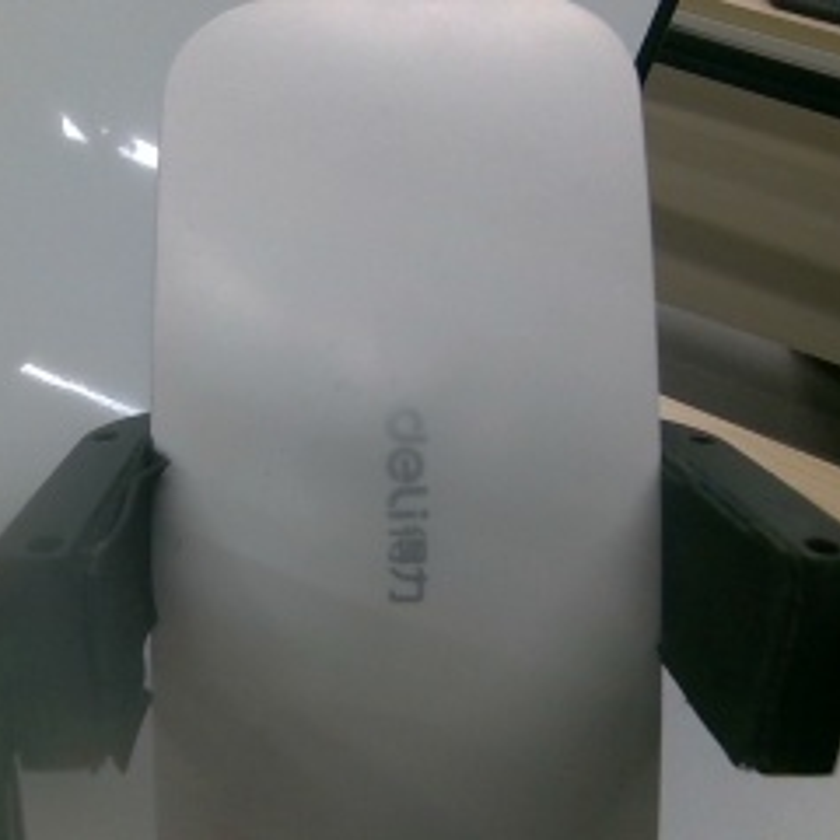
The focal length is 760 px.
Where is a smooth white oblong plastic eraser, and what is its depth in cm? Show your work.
Position in the image: (404, 663)
Edges: (155, 419), (656, 419)
Apparent size = 656 - 155 = 501 px
True size ≈ 5.8 cm
Depth = focal length × true size / apparent size = 760 × 5.8 / 501 = 8.8 cm
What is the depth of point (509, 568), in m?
0.086
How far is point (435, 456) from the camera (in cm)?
8.6
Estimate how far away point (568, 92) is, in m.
0.091
